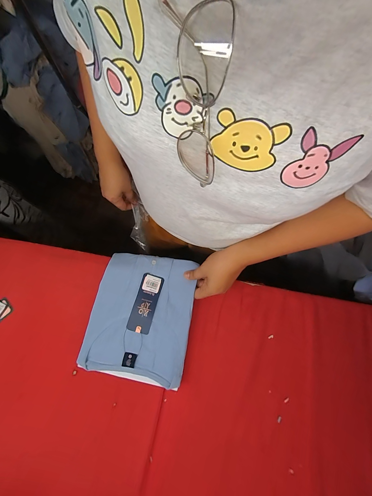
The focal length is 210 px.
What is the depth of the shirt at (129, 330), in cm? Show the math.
Edge pixels: (156, 256), (127, 379)
Physical size ≈ 26.5 cm
Size in the image = √((156 − 127)² + (379 − 256)²) = 126 px
Distance from the camera = focal length × physical size / size in the image = 210 × 26.5 / 126 = 44.2 cm
